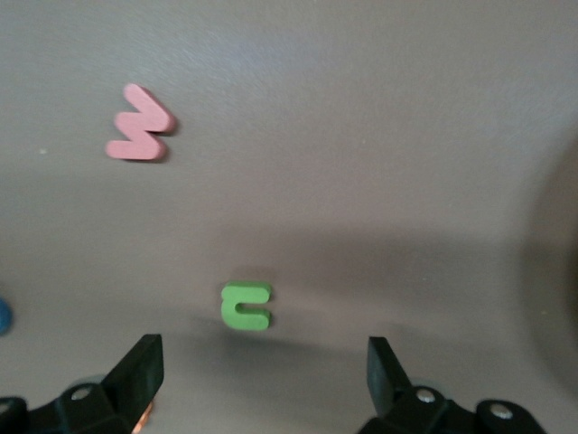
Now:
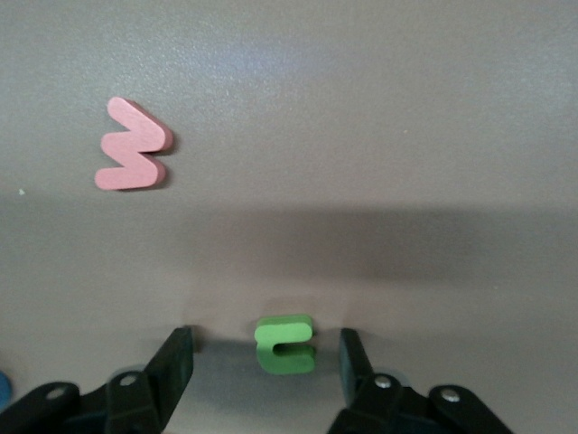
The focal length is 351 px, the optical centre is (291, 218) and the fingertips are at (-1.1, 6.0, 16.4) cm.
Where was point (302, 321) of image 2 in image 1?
[262, 287]
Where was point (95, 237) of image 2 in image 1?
[99, 196]
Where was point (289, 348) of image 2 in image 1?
[248, 307]
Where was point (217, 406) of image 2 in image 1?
[183, 352]
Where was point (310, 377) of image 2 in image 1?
[264, 335]
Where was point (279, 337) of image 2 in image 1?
[241, 298]
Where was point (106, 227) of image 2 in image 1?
[109, 189]
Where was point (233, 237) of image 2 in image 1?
[214, 210]
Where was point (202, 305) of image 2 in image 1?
[182, 264]
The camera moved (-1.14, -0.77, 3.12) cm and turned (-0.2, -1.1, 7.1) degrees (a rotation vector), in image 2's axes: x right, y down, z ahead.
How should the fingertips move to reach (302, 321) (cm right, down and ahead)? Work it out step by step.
In image 1: (262, 287)
Lens distortion: small
Corrected for the turn = (262, 287) rotated by (0.2, 1.1, -7.1) degrees = (277, 288)
Disparity in y = 288 - 321 = -33 px
Pixels from centre = 288 - 218 = 70 px
Depth = (focal length * move down - pixels from centre * move ahead) / disparity = (351 * (-0.77) - 70 * 3.12) / (-33) = (-270.27 - 218.4) / (-33) = -488.67 / (-33) = 14.8 cm
Right of the camera = (x - centre x) * depth / focal length = (302 - 291) * 14.8 / 351 = 0.5 cm
Down from the camera = (y - centre y) * depth / focal length = (321 - 218) * 14.8 / 351 = 4.3 cm
Offset = (right, down, depth) - fingertips = (0.5, 4.3, 14.8) - (-1.1, 6.0, 16.4) = (1.6, -1.7, -1.6) cm
Is that point where the fingertips would close? maybe
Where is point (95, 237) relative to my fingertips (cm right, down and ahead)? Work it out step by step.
In image 1: (99, 196)
Lens distortion: small
Corrected for the turn = (99, 196) rotated by (0.2, 1.1, -7.1) degrees = (106, 218)
Disparity in y = 218 - 237 = -19 px
Pixels from centre = 218 - 218 = 0 px
Depth = (focal length * move down - pixels from centre * move ahead) / disparity = (351 * (-0.77) - 0 * 3.12) / (-19) = (-270.27 - 0) / (-19) = -270.27 / (-19) = 14.2 cm
Right of the camera = (x - centre x) * depth / focal length = (95 - 291) * 14.2 / 351 = -7.9 cm
Down from the camera = (y - centre y) * depth / focal length = (237 - 218) * 14.2 / 351 = 0.8 cm
Offset = (right, down, depth) - fingertips = (-7.9, 0.8, 14.2) - (-1.1, 6.0, 16.4) = (-6.8, -5.2, -2.2) cm
Is that point where the fingertips would close? no
